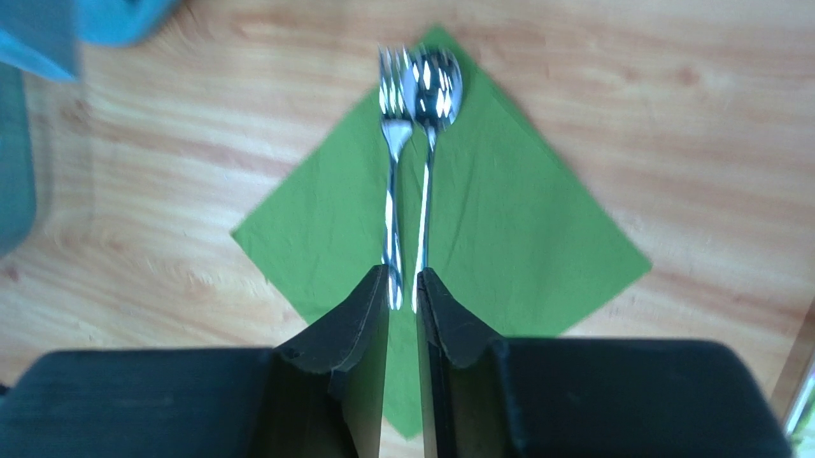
<question>The napkin at (533, 258) is to the right of the end effector, true? Answer yes or no.</question>
<answer>Yes</answer>
<question>How far away from the fingertips is the metal spoon (mm)?</question>
<answer>145 mm</answer>
<question>What is the distance that the fingertips are from the silver fork (mm)?</question>
<answer>141 mm</answer>
<question>How far ahead of your fingertips is the napkin at (533, 258), counting only the way the gripper faces (mm)?</question>
<answer>66 mm</answer>
